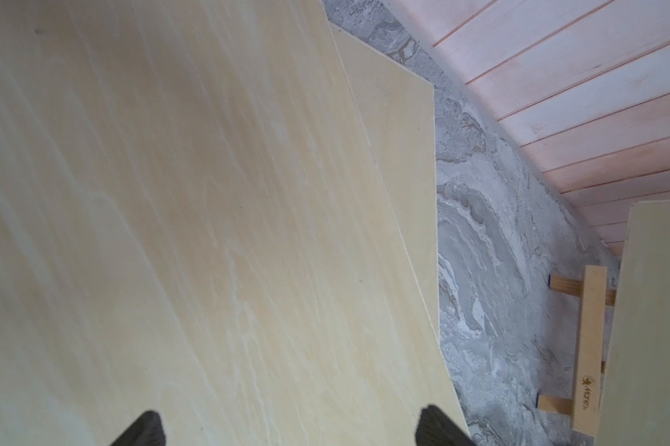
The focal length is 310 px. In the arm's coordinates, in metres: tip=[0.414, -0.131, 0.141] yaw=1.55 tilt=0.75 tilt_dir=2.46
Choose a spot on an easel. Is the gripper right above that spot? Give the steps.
Easel: at (579, 406)
Going straight down, the gripper lands at: (223, 367)
Error right in the picture ≈ 0.418 m
Error up in the picture ≈ -0.096 m
Picture right, in the arm's axes = (cos(yaw), sin(yaw)) = (cos(1.55), sin(1.55)) = (0.021, 1.000)
Picture up, in the arm's axes = (-sin(yaw), cos(yaw)) = (-1.000, 0.021)
Move = error right · picture right + error up · picture up = 0.418 · (0.021, 1.000) + (-0.096) · (-1.000, 0.021) = (0.105, 0.416) m
New position = tip + move = (0.414, -0.131) + (0.105, 0.416) = (0.519, 0.285) m
Distance to move = √(0.105² + 0.416²) = 0.429 m
Lined up (within 0.02 m)? 0.429 ≥ 0.02, so no
